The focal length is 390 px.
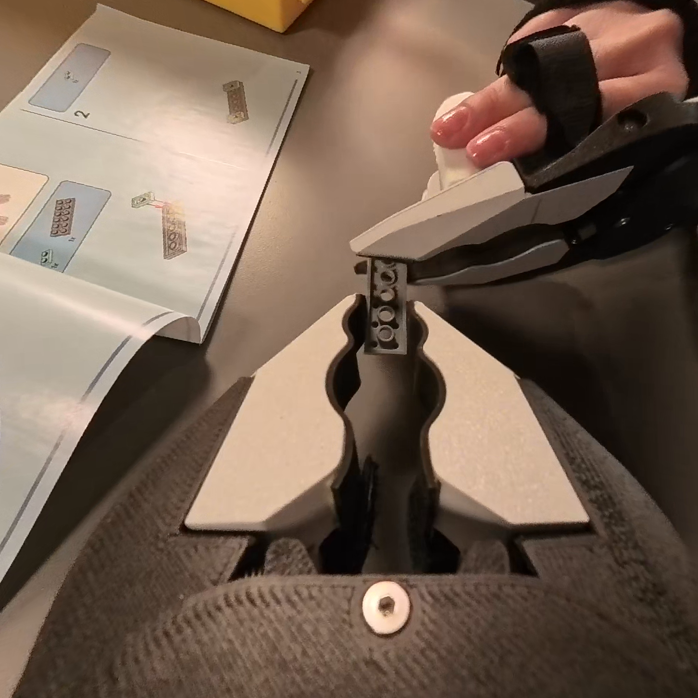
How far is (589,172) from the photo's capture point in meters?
0.120

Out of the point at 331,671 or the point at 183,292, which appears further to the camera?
the point at 183,292

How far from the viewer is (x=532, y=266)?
0.584ft

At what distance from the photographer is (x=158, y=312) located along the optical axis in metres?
0.148

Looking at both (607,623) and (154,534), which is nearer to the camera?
(607,623)

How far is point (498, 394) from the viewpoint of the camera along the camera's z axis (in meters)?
0.088

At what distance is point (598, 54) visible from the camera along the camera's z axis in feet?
0.445

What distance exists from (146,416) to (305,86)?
21.4 centimetres

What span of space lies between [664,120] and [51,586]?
24.1 centimetres

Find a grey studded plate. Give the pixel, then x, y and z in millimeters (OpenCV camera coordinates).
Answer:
(387, 322), at (16, -10, 147)

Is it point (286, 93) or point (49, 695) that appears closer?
point (49, 695)

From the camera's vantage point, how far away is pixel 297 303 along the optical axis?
0.183 meters

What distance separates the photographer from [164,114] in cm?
21.9

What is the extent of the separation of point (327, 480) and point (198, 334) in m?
0.113

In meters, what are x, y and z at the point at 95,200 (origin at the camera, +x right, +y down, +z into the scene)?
(-0.114, -0.069, 0.193)

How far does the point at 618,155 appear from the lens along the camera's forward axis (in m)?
0.115

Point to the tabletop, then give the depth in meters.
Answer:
[355,82], 0.251 meters

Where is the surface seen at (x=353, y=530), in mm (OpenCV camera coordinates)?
(3, 68, 147)

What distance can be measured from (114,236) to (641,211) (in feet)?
0.747
